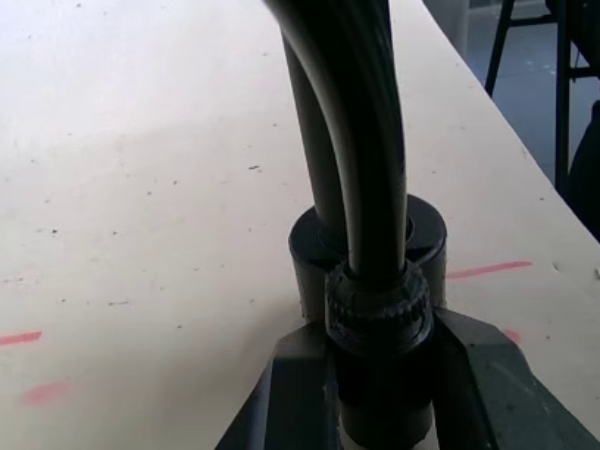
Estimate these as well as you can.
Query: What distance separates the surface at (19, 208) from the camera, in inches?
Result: approximately 6.5 inches
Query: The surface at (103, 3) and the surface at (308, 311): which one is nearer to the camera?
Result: the surface at (308, 311)
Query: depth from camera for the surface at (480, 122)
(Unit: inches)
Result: approximately 6.8 inches
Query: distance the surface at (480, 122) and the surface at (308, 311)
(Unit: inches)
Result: approximately 4.0 inches
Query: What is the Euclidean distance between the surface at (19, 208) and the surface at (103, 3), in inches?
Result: approximately 6.7 inches
